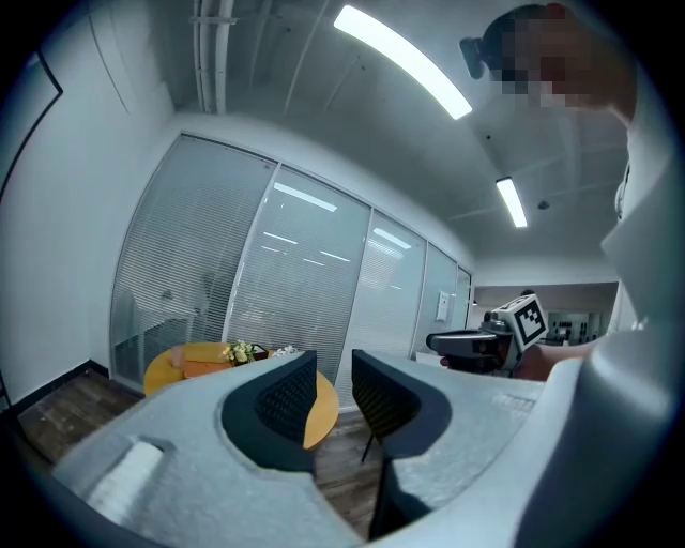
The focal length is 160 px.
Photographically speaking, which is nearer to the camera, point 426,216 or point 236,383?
point 236,383

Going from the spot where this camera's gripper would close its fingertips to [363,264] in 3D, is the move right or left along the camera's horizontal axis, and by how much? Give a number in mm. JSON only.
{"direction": "right", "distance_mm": 252}

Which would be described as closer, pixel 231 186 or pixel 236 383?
pixel 236 383

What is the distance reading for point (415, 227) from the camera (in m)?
2.214

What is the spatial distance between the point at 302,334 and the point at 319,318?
0.708 feet

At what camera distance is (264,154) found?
4.065 ft

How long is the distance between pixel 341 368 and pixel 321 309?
27.76 inches

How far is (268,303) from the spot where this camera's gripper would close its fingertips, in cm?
132.6

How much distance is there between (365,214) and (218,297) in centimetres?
166.3

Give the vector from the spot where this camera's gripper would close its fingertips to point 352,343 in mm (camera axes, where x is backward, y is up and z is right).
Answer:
(-1528, -706, 134)

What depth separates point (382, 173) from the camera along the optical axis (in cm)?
194.9

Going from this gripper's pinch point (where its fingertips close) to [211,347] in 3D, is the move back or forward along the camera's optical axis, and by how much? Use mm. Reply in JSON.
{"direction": "forward", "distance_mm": 756}

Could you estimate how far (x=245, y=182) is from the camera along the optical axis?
1.198 m

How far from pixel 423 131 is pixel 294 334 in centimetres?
278.3

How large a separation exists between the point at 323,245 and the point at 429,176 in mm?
2213

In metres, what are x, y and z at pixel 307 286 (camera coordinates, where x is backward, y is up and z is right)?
(-1.439, -0.129, -0.286)

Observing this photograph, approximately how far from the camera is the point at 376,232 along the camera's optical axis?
1849 millimetres

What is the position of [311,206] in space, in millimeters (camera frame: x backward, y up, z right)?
(-1486, 640, -265)

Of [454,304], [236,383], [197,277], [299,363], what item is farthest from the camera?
[454,304]

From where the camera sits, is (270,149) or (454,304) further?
(454,304)

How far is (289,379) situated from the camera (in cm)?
7.9

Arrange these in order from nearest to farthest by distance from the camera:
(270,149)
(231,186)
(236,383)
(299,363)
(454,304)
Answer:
(236,383) < (299,363) < (231,186) < (270,149) < (454,304)

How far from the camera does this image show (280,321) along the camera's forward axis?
4.309ft

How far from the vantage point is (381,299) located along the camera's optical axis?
1.842 m

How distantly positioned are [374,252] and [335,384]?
5.026ft

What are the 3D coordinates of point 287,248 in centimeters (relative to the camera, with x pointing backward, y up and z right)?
(-136.4, 20.3, -45.3)

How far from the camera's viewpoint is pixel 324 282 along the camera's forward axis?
1.517 meters
